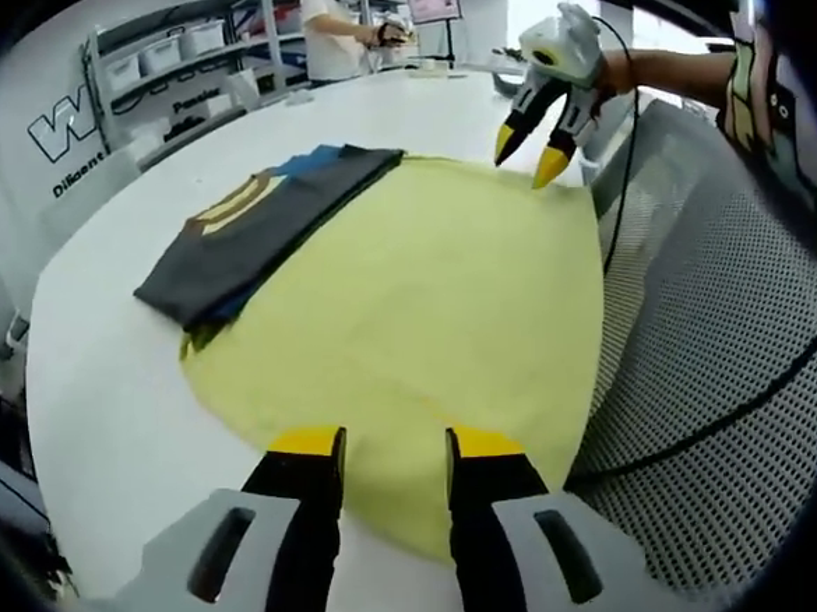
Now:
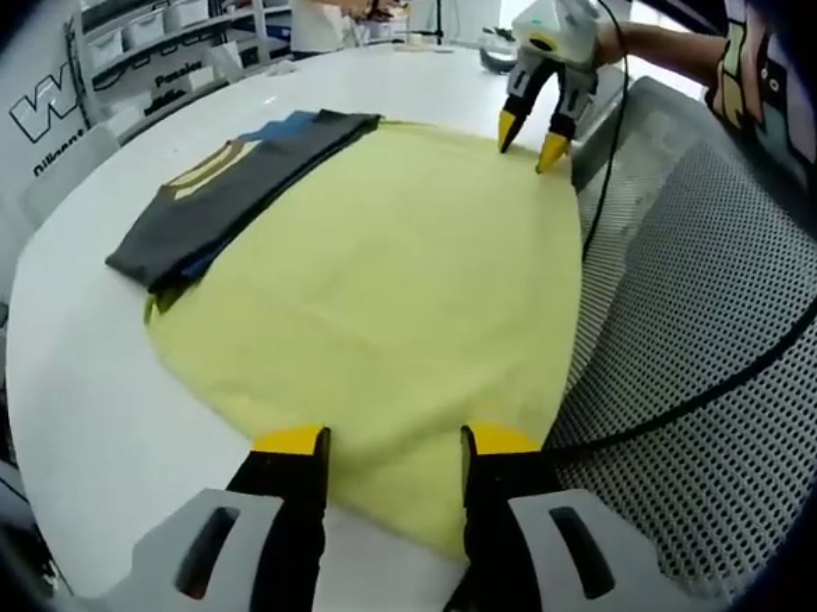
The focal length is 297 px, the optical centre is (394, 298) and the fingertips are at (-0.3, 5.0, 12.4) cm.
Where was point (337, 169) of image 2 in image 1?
[366, 208]
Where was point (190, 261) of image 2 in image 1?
[225, 302]
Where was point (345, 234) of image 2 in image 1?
[379, 276]
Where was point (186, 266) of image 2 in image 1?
[221, 306]
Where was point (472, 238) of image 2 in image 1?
[500, 278]
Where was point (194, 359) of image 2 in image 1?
[233, 399]
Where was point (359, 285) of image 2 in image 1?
[394, 328]
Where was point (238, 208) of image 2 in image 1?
[270, 248]
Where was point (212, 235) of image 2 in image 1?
[246, 275]
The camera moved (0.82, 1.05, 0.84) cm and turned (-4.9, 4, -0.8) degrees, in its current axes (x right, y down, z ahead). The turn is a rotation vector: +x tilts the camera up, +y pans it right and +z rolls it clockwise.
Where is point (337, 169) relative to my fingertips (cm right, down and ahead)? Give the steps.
Match in image 1: (366, 208)
Lens distortion: small
With the camera's turn undone = (366, 208) rotated by (4.9, -4, 0.8) degrees = (345, 178)
Disparity in y = 178 − 169 = 9 px, too small to triangulate
Depth ≈ 25.8 cm
Right of the camera ≈ -5.4 cm
Down from the camera ≈ -12.1 cm
Offset = (right, down, depth) − fingertips = (-5.4, -12.1, 25.8) − (-0.3, 5.0, 12.4) = (-5.1, -17.1, 13.4) cm
Between the fingers? no
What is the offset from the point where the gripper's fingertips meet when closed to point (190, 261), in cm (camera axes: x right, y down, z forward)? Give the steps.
Match in image 1: (225, 302)
Lens distortion: too large to triangulate
Depth ≈ 17.5 cm
Right of the camera ≈ -14.6 cm
Down from the camera ≈ -2.6 cm
Offset = (right, down, depth) − fingertips = (-14.6, -2.6, 17.5) − (-0.3, 5.0, 12.4) = (-14.3, -7.6, 5.1) cm
Between the fingers? no
